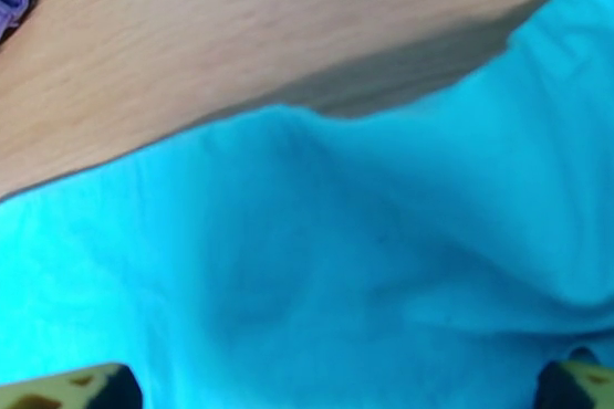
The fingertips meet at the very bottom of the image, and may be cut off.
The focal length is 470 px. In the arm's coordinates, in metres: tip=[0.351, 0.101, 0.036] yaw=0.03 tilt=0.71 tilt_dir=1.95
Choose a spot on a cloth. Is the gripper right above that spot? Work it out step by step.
Cloth: at (335, 303)
Going straight down, the gripper lands at: (374, 371)
Gap right in the image ≈ -0.009 m
Gap up in the image ≈ 0.018 m
Image right, in the arm's axes = (cos(yaw), sin(yaw)) = (cos(0.03), sin(0.03)) = (1.000, 0.030)
Image up, in the arm's axes = (-sin(yaw), cos(yaw)) = (-0.030, 1.000)
Move = gap right * image right + gap up * image up = -0.009 * (1.000, 0.030) + 0.018 * (-0.030, 1.000) = (-0.010, 0.018) m
Goal = tip + move = (0.351, 0.101) + (-0.010, 0.018) = (0.341, 0.119) m
Distance to move = sqrt((-0.010)^2 + 0.018^2) = 0.021 m
Lined up (within 0.02 m)? 0.021 >= 0.02, so no
